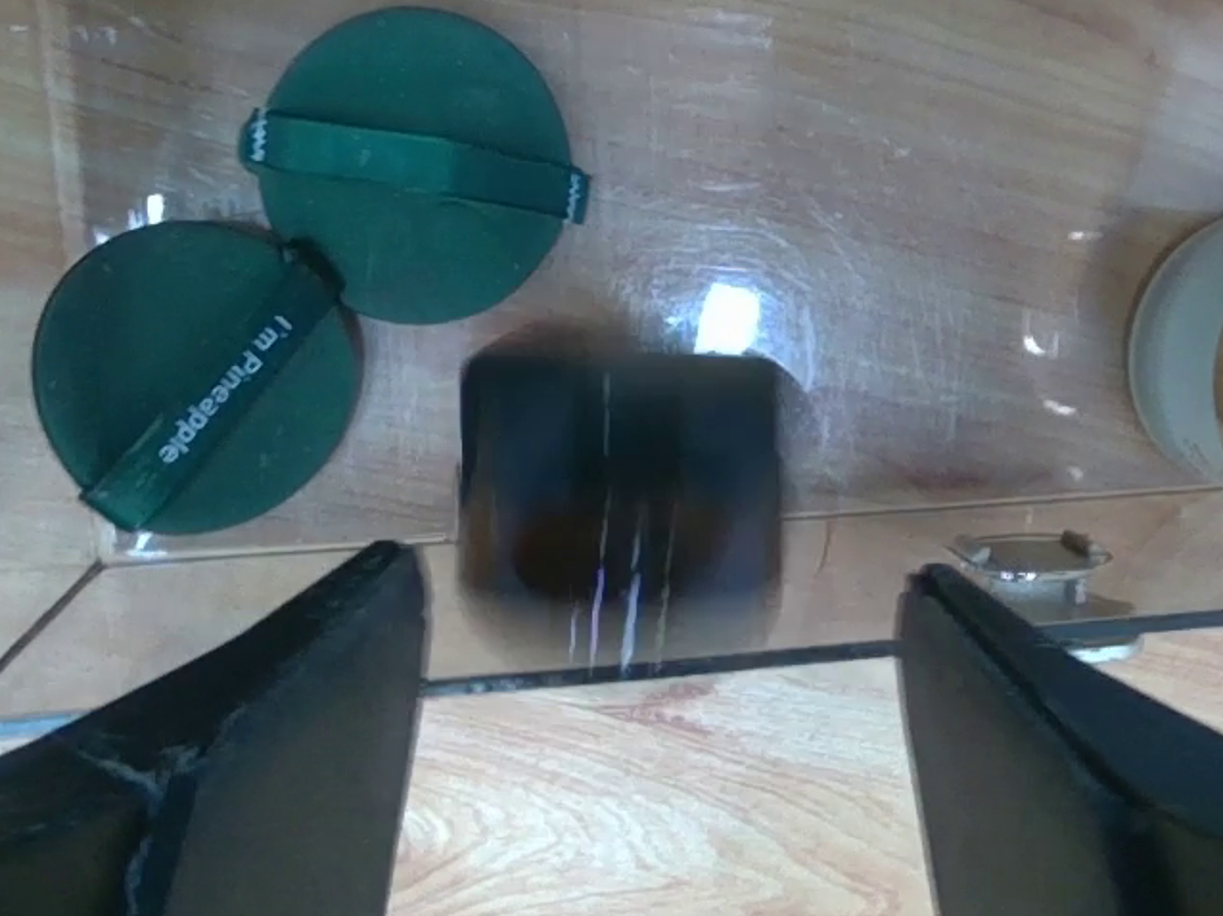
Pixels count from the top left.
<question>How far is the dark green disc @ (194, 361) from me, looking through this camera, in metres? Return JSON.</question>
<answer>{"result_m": 0.210}</answer>
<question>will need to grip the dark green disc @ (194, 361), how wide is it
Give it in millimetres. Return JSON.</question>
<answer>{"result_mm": 54}</answer>
